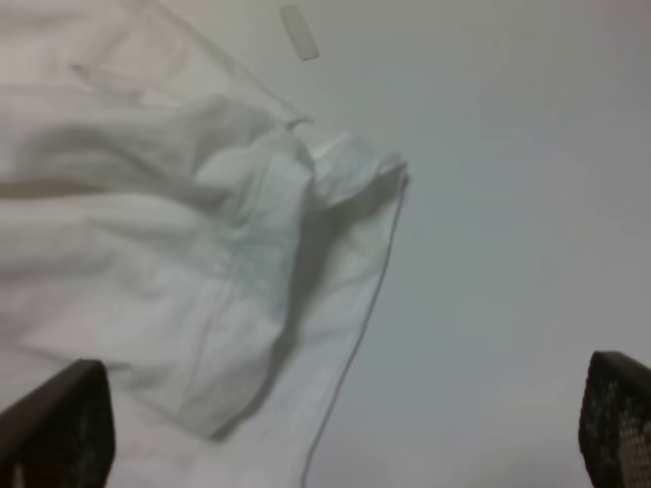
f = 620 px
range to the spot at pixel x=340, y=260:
35.6 centimetres.
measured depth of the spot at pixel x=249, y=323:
30.3 centimetres.
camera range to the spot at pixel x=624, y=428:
11.3 centimetres.
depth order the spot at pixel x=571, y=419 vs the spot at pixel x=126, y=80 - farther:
The spot at pixel x=571, y=419.
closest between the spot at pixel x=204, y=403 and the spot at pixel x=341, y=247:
The spot at pixel x=204, y=403.
